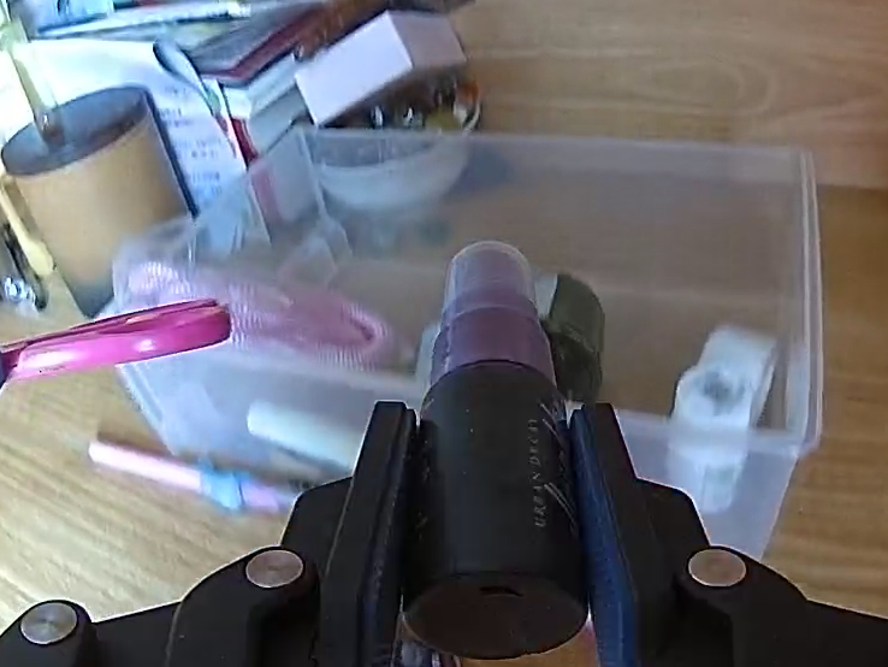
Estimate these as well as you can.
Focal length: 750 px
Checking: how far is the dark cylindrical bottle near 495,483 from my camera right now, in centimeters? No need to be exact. 10
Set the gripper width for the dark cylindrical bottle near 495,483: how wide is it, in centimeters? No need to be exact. 2
